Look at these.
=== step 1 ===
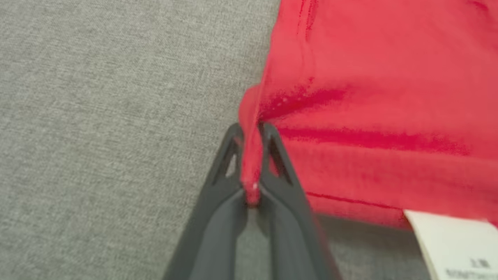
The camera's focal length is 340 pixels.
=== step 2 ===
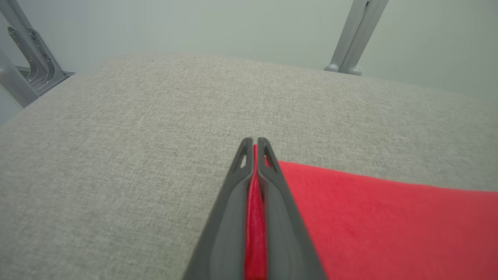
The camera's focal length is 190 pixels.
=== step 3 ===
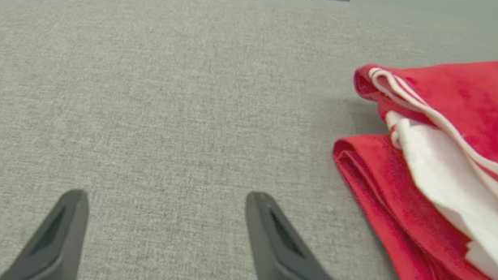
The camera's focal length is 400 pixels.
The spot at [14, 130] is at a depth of 19.3 cm.
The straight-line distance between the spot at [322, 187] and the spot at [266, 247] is 11.3 cm.
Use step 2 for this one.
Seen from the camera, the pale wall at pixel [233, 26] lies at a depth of 50.1 cm.
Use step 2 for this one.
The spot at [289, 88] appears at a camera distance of 20.2 cm.
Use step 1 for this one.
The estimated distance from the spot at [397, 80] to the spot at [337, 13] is 5.5 cm.
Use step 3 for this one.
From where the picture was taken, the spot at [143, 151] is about 19.6 cm away.
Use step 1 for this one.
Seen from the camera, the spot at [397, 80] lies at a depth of 15.0 cm.
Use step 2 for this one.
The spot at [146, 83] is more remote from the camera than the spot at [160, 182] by 7.7 cm.
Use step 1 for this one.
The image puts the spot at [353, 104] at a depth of 14.0 cm.
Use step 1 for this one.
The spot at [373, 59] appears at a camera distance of 16.0 cm.
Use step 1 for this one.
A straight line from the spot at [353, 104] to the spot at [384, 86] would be 1.8 cm long.
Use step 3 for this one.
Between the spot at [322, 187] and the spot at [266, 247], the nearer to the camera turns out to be the spot at [266, 247].
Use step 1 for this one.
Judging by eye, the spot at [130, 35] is 16.2 cm from the camera.
